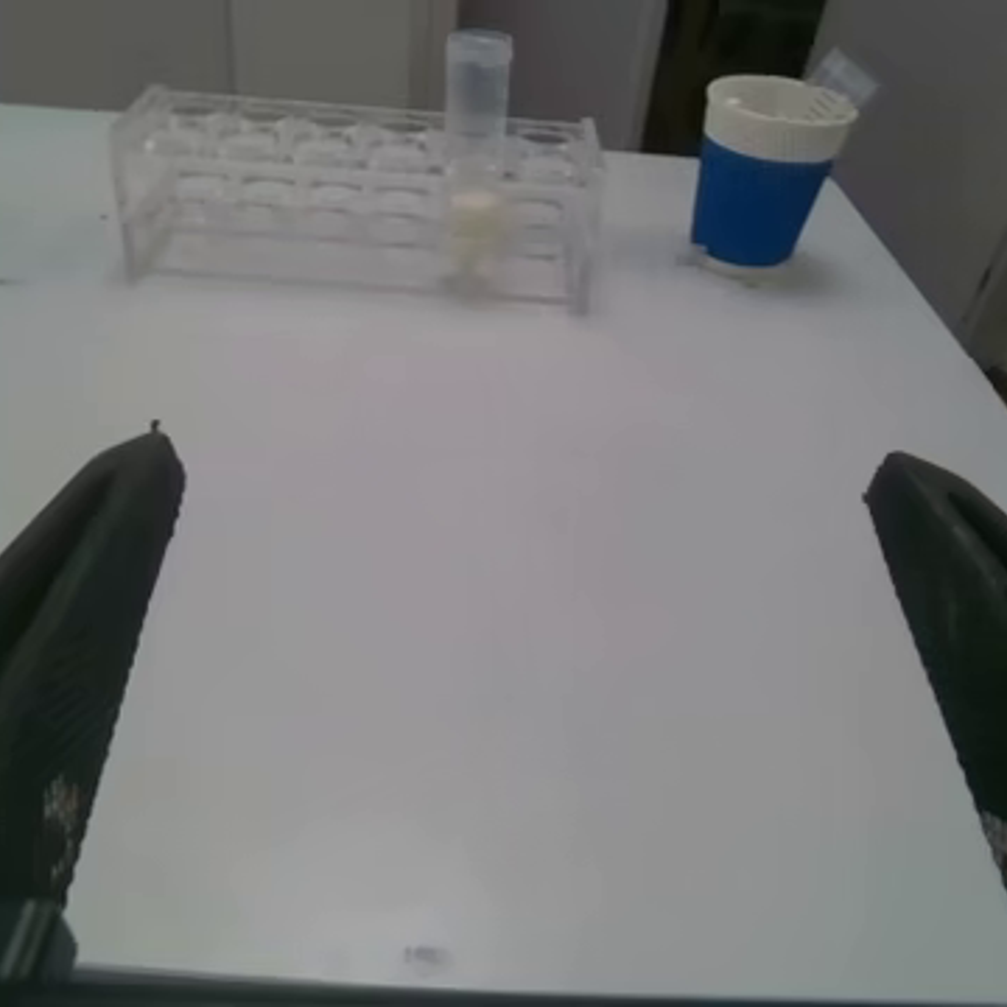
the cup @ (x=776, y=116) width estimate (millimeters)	62
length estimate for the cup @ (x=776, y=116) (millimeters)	105
